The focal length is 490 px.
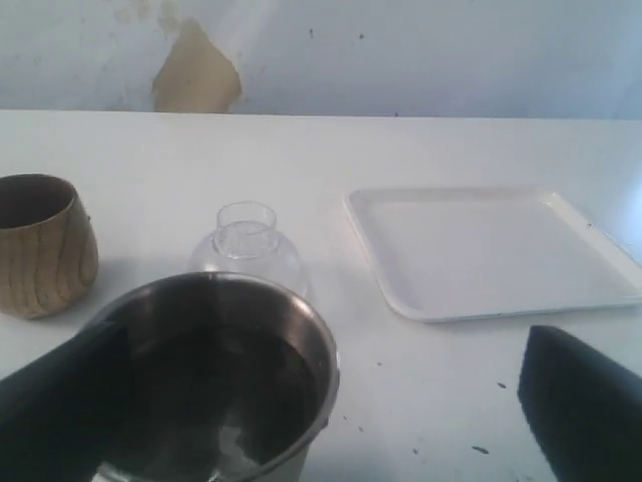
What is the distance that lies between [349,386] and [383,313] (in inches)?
2.84

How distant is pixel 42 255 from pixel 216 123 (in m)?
0.355

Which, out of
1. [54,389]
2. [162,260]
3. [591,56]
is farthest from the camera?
[591,56]

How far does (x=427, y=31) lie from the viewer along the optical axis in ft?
2.188

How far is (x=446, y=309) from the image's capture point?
0.369m

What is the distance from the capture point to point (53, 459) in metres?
0.088

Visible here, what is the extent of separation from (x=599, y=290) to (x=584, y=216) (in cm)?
10.3

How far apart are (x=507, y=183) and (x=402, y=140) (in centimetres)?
14.3

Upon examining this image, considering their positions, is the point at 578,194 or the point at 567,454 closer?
the point at 567,454

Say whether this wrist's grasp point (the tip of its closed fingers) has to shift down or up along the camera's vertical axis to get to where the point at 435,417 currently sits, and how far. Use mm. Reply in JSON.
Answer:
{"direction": "down", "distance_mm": 86}

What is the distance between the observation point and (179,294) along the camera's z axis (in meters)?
0.194

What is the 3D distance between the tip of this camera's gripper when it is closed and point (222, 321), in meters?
0.097

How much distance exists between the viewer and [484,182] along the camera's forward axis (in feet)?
1.851

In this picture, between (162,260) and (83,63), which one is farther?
(83,63)

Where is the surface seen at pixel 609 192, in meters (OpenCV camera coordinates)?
(0.335, -0.031, 0.577)

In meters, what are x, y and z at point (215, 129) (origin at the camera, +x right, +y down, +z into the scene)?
(-0.128, -0.110, 0.604)

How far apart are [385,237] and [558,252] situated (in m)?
0.159

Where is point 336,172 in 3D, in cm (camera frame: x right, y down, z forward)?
(1.8, -5.2, 54.5)

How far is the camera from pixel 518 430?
295 mm

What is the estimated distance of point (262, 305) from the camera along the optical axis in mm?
203

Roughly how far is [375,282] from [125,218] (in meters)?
0.220

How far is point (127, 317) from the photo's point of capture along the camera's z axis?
0.183 metres

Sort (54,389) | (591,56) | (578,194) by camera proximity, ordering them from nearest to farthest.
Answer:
(54,389) → (578,194) → (591,56)

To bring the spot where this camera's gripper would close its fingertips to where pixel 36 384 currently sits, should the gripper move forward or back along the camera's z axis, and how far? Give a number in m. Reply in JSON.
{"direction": "back", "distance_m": 0.034}

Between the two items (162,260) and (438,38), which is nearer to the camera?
(162,260)

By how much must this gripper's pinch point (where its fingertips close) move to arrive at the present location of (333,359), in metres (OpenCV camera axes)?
(0.003, 0.018, 0.056)

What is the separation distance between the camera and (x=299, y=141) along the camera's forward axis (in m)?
0.603
